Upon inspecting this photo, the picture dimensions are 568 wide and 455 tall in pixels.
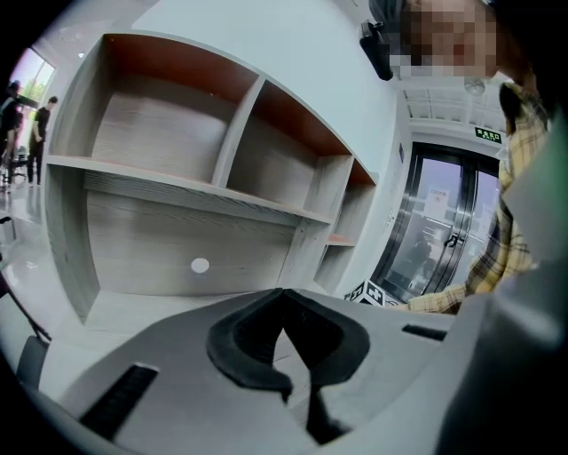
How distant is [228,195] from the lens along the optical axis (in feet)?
0.652

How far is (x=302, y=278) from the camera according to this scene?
43.5cm

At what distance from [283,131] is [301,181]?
0.554ft

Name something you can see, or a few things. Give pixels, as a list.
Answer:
- glass door (439, 232)

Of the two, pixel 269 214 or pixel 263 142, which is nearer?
pixel 263 142

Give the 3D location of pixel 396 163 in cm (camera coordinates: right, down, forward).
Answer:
(122.9, -67.7, 111.3)

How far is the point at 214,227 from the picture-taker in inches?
12.89

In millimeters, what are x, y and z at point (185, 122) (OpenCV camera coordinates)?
(-214, -228, 211)

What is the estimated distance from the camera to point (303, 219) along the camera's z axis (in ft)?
1.536

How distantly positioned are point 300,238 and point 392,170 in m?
1.369

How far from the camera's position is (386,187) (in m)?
1.081

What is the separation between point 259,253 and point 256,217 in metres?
0.133

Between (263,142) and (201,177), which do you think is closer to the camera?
(201,177)

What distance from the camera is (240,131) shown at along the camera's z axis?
17.3cm

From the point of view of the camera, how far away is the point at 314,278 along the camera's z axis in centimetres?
70.3

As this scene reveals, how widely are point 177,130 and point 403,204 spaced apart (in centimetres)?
247.6

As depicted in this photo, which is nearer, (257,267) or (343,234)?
(257,267)

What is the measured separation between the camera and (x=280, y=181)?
39.3 cm
